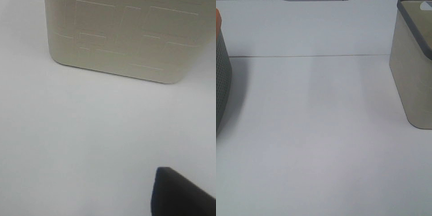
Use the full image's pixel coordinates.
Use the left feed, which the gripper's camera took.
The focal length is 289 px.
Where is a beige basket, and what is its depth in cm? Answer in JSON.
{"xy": [136, 35], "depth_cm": 39.4}
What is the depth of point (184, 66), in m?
0.44
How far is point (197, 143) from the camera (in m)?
0.42
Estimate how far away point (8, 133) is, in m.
0.41
